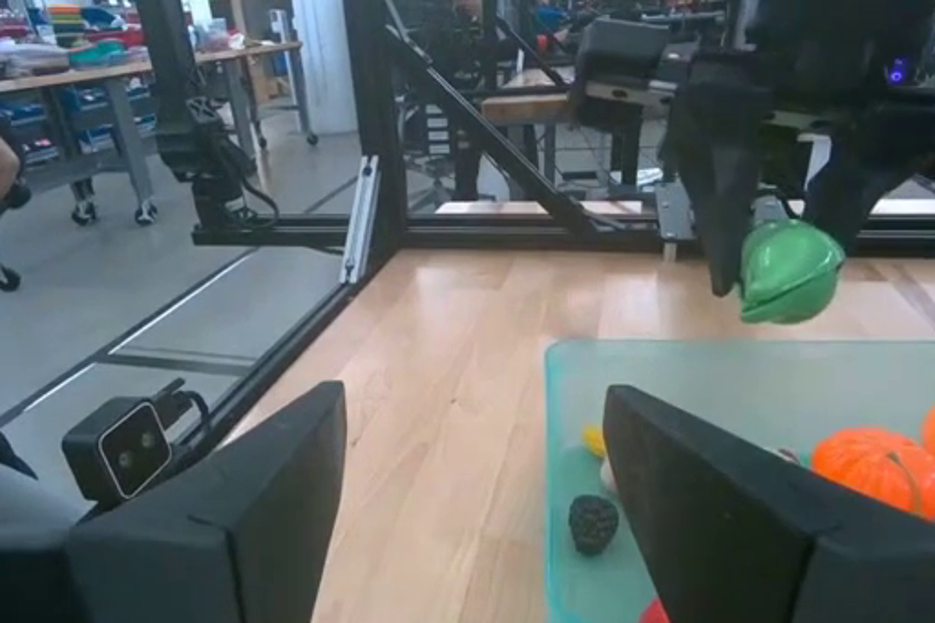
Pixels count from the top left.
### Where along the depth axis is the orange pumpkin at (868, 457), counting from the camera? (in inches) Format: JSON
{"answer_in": 10.7}

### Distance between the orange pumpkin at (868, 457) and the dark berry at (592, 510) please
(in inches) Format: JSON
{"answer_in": 5.1}

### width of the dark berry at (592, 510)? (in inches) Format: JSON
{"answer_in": 0.8}

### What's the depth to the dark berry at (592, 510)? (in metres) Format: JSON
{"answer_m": 0.282}

